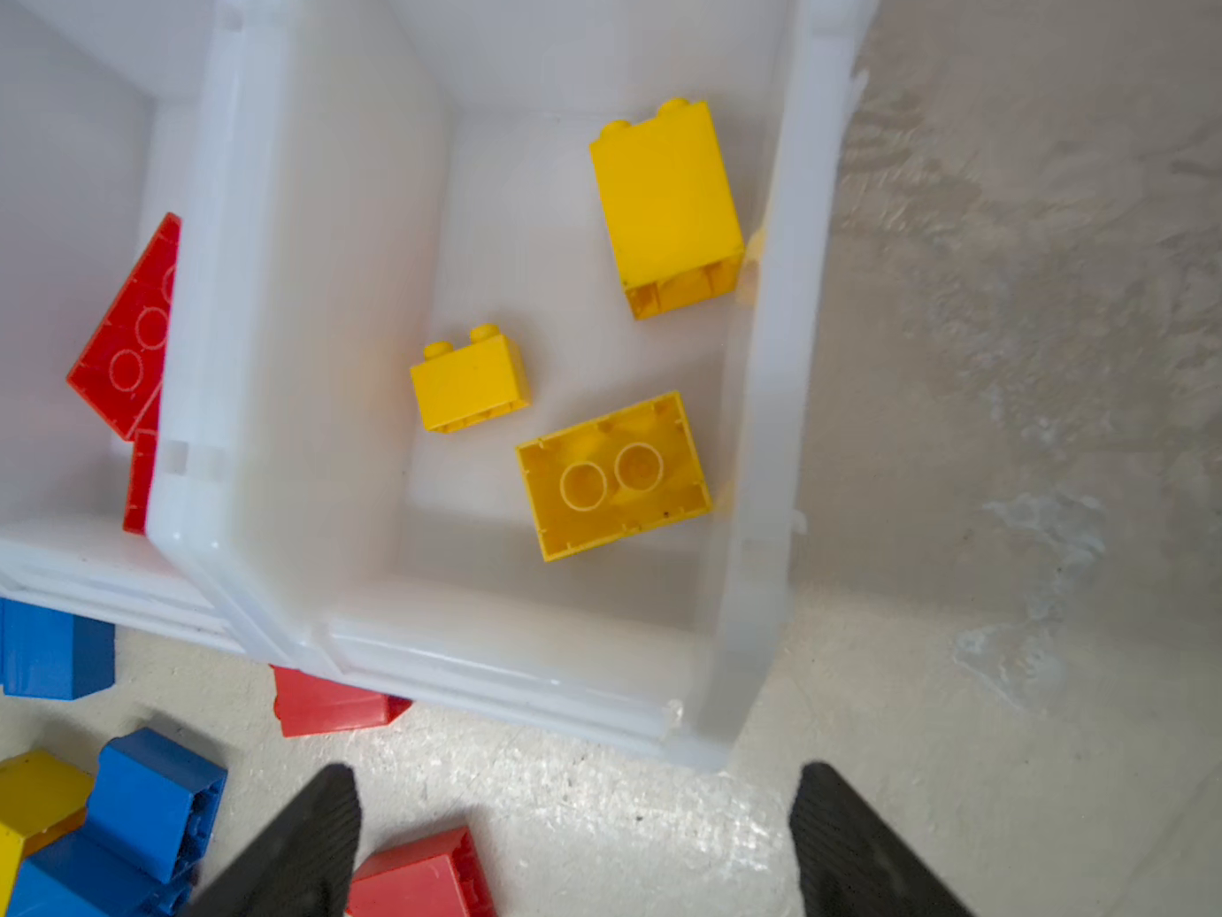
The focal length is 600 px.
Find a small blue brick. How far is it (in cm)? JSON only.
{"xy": [157, 789], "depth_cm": 20.6}
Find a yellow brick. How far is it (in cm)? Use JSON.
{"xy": [4, 811], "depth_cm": 20.5}
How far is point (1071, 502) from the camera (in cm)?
16.3
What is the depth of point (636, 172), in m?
0.154
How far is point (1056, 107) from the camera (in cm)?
16.6
